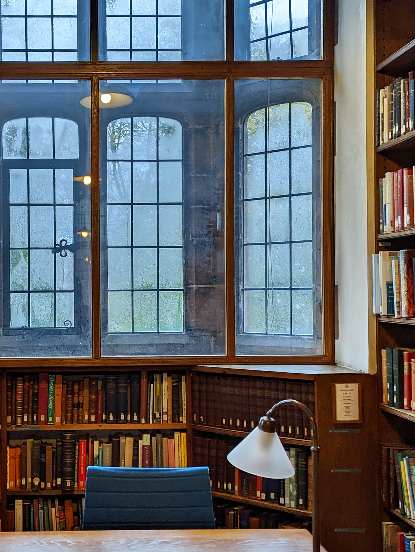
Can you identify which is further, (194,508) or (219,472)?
(219,472)

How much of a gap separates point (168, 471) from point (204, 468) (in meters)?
0.15

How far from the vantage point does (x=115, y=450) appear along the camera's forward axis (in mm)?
4336

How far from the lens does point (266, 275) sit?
4635 millimetres

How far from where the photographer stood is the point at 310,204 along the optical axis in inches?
183

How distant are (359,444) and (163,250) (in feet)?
5.03

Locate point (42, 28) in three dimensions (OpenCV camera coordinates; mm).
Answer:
(-956, -1425, 4585)

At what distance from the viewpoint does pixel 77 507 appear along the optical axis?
4318mm

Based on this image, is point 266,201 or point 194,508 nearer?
point 194,508

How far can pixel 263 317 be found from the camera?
4614 millimetres

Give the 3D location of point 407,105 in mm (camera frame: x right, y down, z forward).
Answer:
(900, -772, 3791)

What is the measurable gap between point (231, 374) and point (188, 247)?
0.81 meters

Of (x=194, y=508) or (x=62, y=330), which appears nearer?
(x=194, y=508)

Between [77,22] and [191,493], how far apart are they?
279 cm

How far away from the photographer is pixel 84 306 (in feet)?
14.8

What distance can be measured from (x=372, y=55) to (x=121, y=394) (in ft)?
7.14

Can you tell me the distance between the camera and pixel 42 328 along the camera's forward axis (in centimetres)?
447

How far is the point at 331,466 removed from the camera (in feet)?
13.1

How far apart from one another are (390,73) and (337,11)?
2.33 ft

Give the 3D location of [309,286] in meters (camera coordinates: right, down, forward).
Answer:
(0.57, 0.06, 4.60)

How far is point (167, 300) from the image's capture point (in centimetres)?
461
